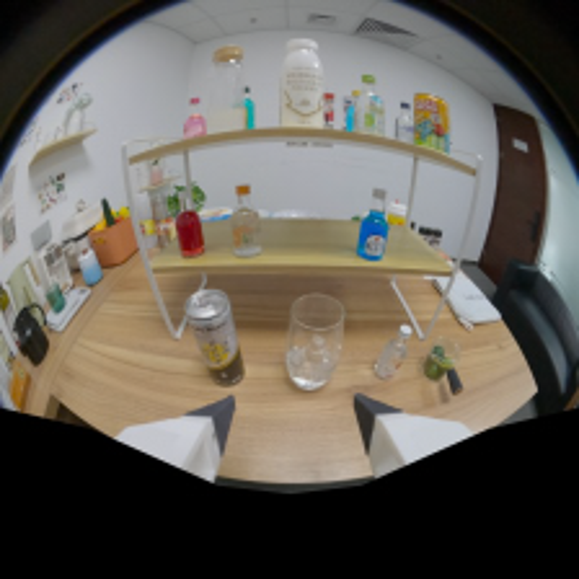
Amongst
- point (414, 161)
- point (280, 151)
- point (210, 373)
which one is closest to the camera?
point (210, 373)

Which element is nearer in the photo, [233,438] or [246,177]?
[233,438]

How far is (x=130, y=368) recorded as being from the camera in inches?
12.43

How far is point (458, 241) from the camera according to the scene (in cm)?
213.1

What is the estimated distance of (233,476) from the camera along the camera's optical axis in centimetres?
19.7

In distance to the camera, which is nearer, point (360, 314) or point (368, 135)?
point (368, 135)

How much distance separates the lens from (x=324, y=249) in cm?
32.9

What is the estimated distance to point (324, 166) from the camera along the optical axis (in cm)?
178.1

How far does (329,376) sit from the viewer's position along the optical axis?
287 millimetres

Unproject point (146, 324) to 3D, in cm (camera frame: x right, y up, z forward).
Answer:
(-30.9, -7.2, 41.2)

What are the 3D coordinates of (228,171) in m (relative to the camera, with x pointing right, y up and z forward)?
(-0.557, 1.092, 1.810)

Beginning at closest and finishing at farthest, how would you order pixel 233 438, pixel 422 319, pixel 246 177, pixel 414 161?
pixel 233 438 → pixel 414 161 → pixel 422 319 → pixel 246 177

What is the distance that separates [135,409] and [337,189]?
6.916 ft

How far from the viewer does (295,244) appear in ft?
1.122

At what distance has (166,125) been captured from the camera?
118.0cm

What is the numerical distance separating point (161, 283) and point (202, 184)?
5.670 ft

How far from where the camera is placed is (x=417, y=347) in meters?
0.368

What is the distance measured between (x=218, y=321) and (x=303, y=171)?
1933mm

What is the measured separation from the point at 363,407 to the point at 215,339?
189mm

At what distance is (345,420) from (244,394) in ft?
0.490

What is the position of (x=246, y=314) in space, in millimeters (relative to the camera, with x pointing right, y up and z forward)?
(-86, -46, 449)

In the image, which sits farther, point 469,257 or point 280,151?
point 469,257

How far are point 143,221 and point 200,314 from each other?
660 millimetres
